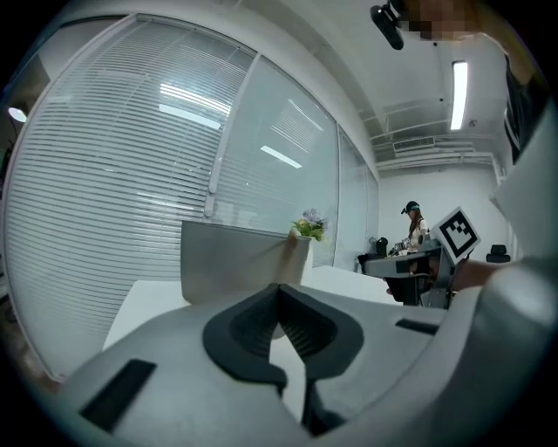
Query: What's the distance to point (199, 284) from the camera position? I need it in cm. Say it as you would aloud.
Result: Thirty centimetres.
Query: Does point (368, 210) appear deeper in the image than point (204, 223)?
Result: Yes.
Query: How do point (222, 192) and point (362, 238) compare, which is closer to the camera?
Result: Point (222, 192).
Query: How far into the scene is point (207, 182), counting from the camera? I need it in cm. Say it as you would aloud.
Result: Fifty centimetres.
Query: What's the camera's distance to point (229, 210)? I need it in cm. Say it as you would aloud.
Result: Fifty-six centimetres.
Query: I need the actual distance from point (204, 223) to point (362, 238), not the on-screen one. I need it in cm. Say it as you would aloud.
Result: Two hundred two centimetres.
